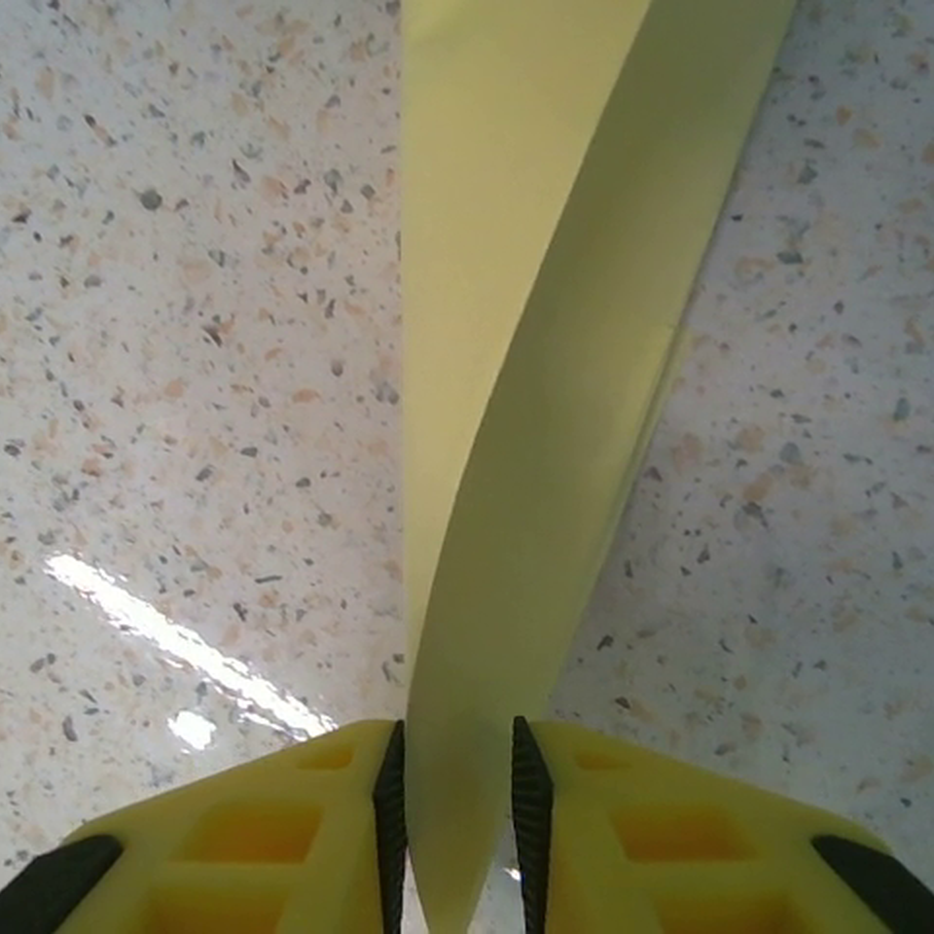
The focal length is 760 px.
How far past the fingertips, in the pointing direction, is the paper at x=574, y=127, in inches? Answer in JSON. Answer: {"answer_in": 2.1}
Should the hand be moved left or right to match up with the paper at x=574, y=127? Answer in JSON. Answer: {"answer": "right"}
